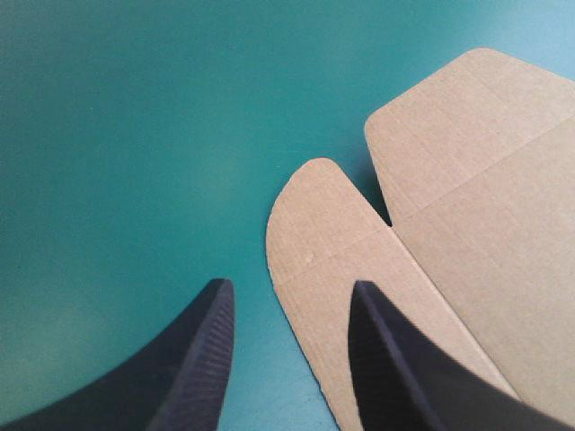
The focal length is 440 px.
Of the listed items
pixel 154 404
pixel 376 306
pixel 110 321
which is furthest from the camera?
pixel 110 321

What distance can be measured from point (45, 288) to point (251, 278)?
15.0cm

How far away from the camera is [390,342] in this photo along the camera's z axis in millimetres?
87

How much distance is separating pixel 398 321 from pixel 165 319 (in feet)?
0.82

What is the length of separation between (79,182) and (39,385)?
16.3 cm

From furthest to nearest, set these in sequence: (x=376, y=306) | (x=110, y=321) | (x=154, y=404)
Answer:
1. (x=110, y=321)
2. (x=376, y=306)
3. (x=154, y=404)

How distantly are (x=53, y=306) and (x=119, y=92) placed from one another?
0.22m

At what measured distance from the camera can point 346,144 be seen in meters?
0.39

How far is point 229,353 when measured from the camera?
0.11 metres

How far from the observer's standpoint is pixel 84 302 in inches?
12.64

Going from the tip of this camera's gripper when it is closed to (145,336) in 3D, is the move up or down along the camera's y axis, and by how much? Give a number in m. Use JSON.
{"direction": "down", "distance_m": 0.065}

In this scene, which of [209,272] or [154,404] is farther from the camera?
[209,272]

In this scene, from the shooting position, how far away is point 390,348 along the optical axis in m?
0.09

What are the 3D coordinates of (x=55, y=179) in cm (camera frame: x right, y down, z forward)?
(-19.8, -1.3, 38.4)

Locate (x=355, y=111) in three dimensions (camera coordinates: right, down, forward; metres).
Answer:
(0.064, -0.078, 0.417)

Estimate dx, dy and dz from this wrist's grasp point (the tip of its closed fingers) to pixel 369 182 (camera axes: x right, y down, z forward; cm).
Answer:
(6.8, -4.2, 24.7)

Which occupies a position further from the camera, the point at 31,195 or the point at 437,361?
the point at 31,195

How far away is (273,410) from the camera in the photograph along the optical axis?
0.907 feet

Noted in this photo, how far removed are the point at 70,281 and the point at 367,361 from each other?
29.2 centimetres

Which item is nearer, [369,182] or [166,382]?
[166,382]

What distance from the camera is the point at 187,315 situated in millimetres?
97

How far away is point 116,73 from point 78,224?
17.6 centimetres

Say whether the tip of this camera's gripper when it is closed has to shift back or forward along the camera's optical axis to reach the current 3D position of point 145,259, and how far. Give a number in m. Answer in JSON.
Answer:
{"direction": "forward", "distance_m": 0.217}

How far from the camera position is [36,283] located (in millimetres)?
330

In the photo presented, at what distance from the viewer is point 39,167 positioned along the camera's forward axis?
39.0 cm

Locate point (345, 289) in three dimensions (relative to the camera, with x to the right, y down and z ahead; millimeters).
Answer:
(39, 63, 294)

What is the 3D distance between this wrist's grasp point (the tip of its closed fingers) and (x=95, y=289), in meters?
0.25
